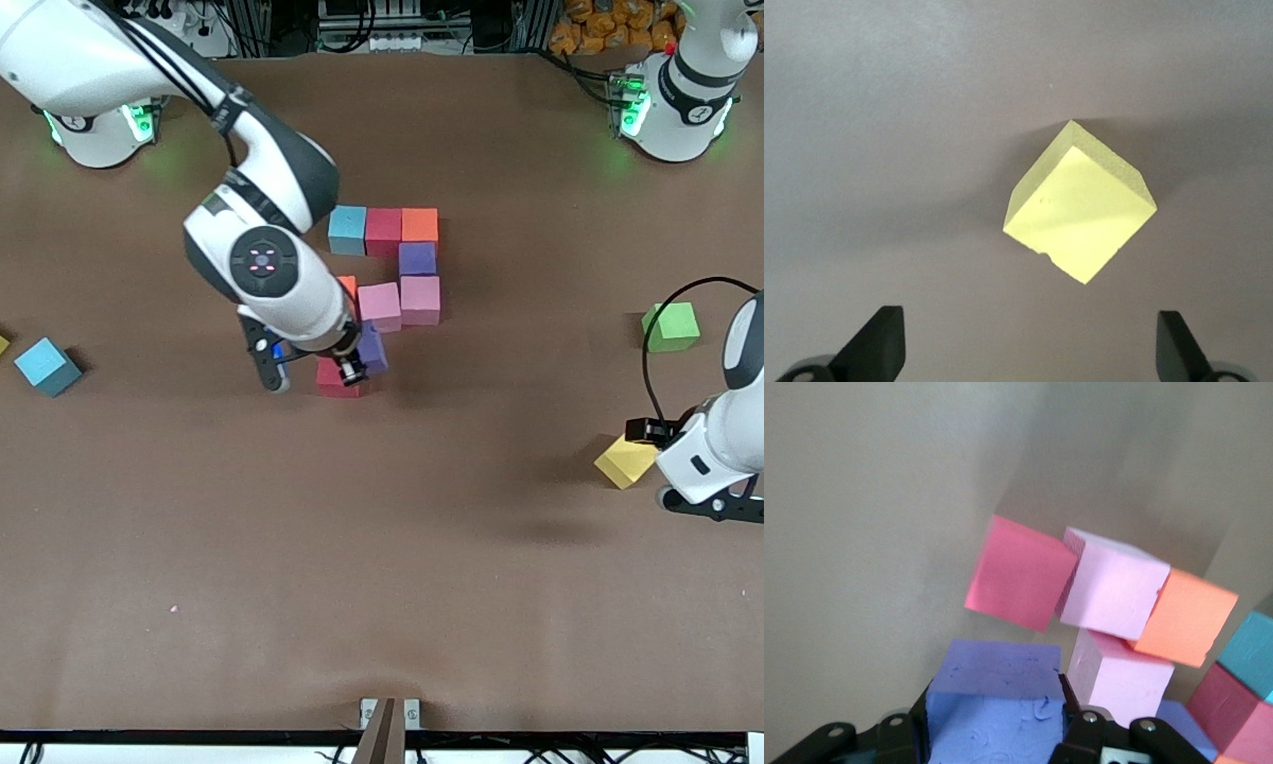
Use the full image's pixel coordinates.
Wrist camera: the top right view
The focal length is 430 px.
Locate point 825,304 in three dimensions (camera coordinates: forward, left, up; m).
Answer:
(0.348, 0.147, -0.087)

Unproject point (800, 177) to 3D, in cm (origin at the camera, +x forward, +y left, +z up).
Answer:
(30.6, 14.8, 1.0)

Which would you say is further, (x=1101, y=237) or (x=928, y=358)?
(x=928, y=358)

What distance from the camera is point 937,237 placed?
315 millimetres

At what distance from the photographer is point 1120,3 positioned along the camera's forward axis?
242mm

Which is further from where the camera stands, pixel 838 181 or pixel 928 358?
pixel 928 358

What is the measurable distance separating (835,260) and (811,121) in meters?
0.104

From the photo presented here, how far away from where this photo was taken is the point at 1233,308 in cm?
31.5

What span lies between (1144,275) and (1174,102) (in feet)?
0.421

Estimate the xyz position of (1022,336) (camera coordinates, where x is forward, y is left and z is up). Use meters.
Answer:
(0.343, -0.004, -0.113)

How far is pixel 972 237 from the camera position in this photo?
313 millimetres

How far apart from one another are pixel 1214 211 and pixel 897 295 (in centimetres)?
24.1

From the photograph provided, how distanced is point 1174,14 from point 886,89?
18.3 cm

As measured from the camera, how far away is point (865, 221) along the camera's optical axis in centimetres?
31.5

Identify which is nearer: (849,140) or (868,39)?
(868,39)

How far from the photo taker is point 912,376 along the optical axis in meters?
0.369

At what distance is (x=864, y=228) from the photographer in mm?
318

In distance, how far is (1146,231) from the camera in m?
0.297

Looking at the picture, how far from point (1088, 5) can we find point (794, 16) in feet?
0.577

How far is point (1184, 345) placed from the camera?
123 millimetres

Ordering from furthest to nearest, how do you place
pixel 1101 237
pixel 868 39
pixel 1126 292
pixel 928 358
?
pixel 928 358 > pixel 1126 292 > pixel 868 39 > pixel 1101 237

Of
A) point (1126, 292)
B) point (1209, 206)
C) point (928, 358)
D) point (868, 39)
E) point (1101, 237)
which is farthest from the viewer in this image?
point (928, 358)

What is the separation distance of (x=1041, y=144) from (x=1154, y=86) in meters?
0.080
